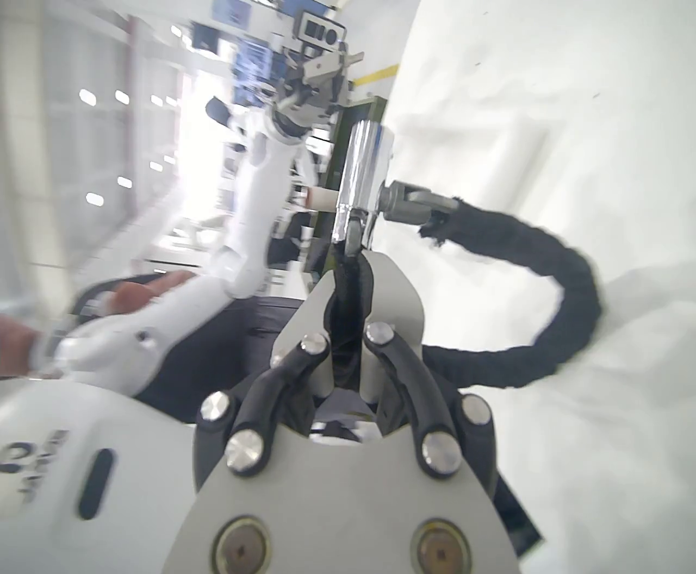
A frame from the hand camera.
From where the picture was taken, the spot at (x=175, y=251) is about 5139 millimeters away.
The spot at (x=261, y=187) and the spot at (x=186, y=159) differ in depth, and the closer of them is the spot at (x=261, y=187).
The extra depth of the spot at (x=101, y=269) over the spot at (x=275, y=185) is 3985 millimeters.
Measured from the camera, the closer of the spot at (x=398, y=385) and the spot at (x=97, y=445) is the spot at (x=398, y=385).
Measured in 3D, the distance from the spot at (x=175, y=251) to the spot at (x=97, y=445) is 5871 millimeters.
